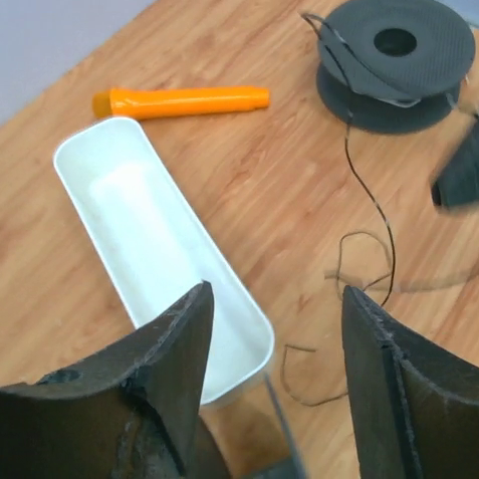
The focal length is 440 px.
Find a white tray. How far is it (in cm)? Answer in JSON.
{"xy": [159, 252], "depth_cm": 50.3}
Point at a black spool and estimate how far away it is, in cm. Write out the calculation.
Location: (407, 36)
Edge pixels: (320, 65), (470, 65)
Size in pixels = 470 - 320 = 150 px
Real size ≈ 18.2 cm
Depth = focal length · real size / size in pixels = 440 · 18.2 / 150 = 53.4 cm
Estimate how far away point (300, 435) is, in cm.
41.1
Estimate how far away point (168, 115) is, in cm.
58.6
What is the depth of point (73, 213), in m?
0.537
